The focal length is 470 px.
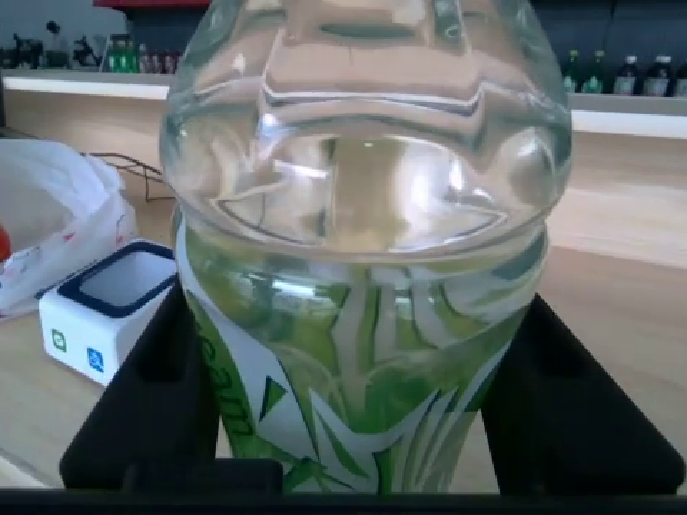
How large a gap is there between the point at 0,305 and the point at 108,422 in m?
0.46

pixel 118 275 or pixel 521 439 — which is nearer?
pixel 521 439

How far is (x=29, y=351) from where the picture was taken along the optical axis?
0.40m

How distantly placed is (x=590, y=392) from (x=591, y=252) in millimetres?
553

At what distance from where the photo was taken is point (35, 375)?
368mm

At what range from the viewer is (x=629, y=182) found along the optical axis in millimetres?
521

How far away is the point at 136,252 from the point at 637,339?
17.98 inches

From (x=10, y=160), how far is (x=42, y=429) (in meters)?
0.41

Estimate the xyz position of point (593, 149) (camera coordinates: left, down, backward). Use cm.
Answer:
(-26.9, -11.7, -52.1)

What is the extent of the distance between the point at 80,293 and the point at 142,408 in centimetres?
34.6

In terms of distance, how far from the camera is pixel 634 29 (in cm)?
171.6

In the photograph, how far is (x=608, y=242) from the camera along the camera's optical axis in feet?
1.82

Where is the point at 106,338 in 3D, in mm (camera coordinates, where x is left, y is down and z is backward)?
(174, 60, -331)

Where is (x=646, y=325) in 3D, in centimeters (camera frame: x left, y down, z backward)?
(-27.7, 6.3, -44.6)

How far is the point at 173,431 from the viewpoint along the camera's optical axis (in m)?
0.07

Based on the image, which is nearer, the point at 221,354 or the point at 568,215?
the point at 221,354

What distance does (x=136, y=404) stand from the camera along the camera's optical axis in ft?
0.24

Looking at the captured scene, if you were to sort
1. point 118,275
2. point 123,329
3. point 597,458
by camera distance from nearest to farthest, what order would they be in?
point 597,458, point 123,329, point 118,275

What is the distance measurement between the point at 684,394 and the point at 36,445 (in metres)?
0.47

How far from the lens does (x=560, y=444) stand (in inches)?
2.71

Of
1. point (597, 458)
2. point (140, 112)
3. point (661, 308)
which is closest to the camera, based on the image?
point (597, 458)

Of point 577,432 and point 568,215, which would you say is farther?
point 568,215

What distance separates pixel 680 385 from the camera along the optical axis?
377mm
